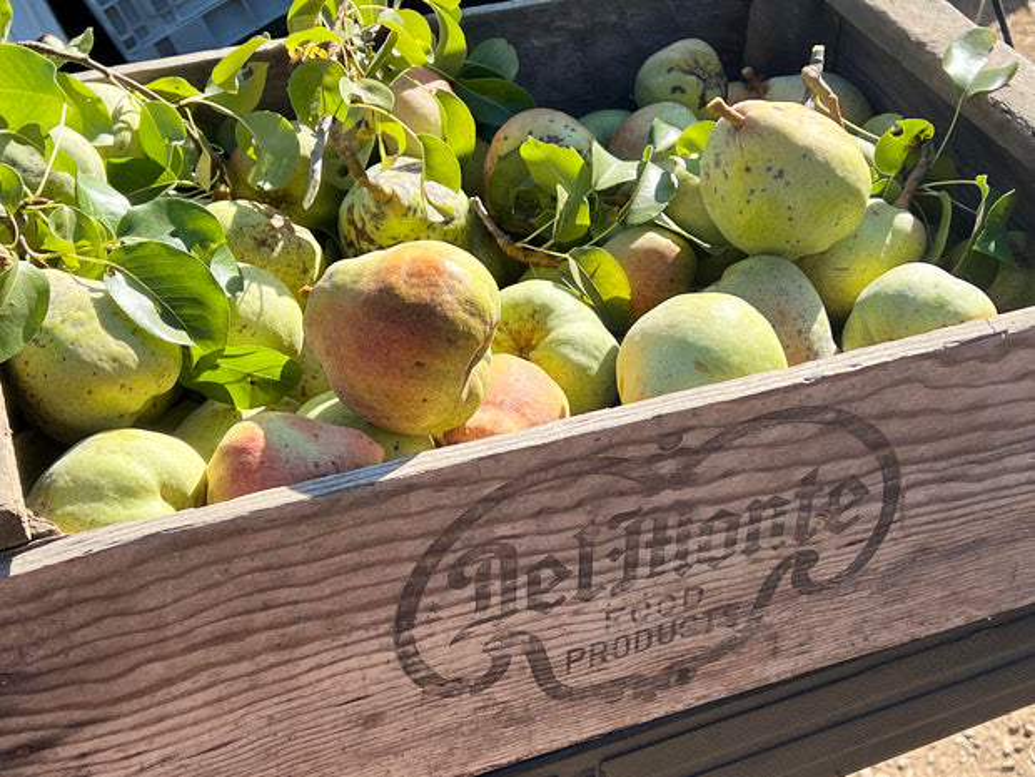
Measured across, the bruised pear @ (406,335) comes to 3 inches.
